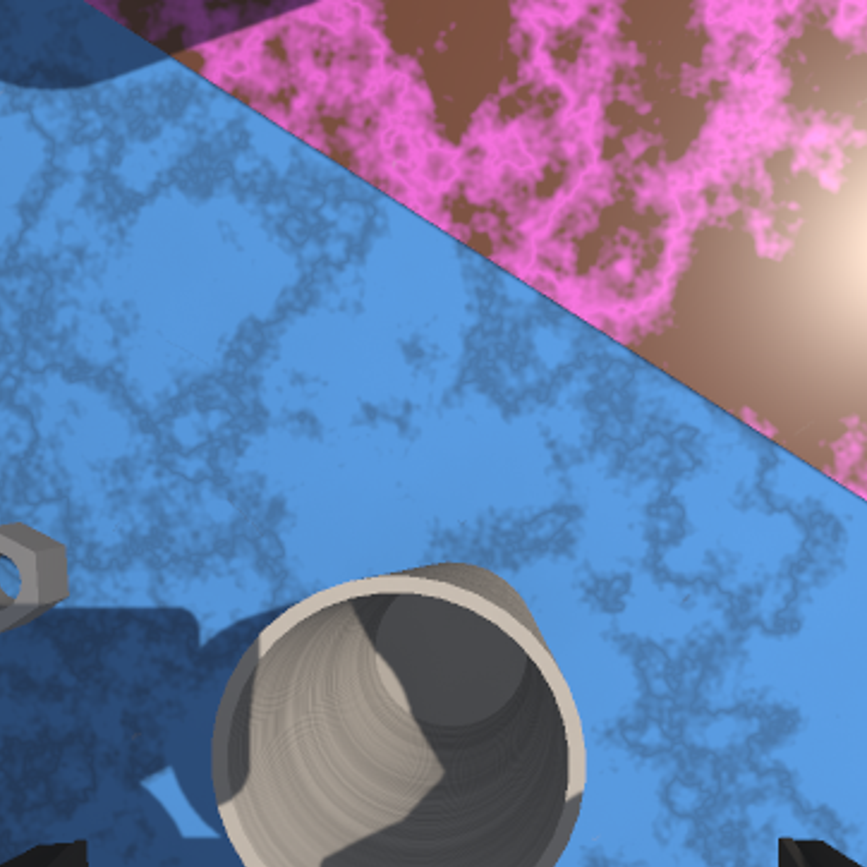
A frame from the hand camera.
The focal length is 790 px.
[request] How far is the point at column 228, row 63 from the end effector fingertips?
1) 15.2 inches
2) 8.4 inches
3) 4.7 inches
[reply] 2
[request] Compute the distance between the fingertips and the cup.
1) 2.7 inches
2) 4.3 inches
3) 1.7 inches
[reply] 2
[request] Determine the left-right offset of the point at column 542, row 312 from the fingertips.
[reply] 0.7 inches right
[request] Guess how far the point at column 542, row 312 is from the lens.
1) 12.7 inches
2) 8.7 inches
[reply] 2
